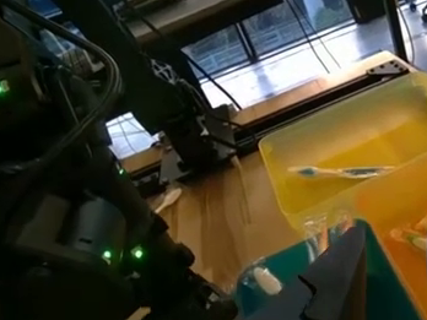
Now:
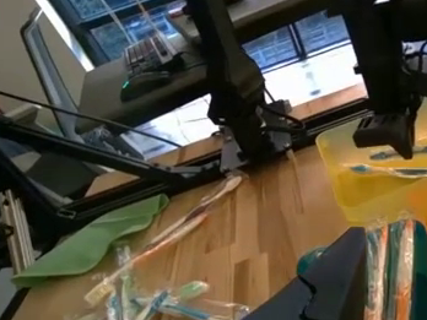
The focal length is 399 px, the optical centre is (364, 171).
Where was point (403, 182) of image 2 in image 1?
[351, 182]
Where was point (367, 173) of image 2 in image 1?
[315, 176]
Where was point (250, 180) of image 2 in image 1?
[192, 192]
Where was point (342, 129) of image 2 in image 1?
[287, 131]
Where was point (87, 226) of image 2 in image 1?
hidden
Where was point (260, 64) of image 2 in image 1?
[212, 69]
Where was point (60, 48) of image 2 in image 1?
out of view
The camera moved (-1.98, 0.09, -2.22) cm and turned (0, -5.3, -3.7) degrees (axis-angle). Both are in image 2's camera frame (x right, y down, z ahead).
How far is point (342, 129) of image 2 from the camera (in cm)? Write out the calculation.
Same point in image 1: (287, 131)
Lens distortion: small
Without the rotation = (287, 131) rotated by (0, 5.3, 3.7) degrees = (327, 128)
Parallax in x = 327 − 342 = -15 px
Pixels from centre = 327 − 364 = -37 px
Depth = (focal length × move right − pixels from centre × move ahead) / parallax = (399 × (-1.98) − (-37) × (-2.22)) / (-15) = (-790.02 − 82.14) / (-15) = -872.16 / (-15) = 58.1 cm
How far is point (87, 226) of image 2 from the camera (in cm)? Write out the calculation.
Same point in image 1: hidden, so can't triangulate
Depth ≈ 64.0 cm
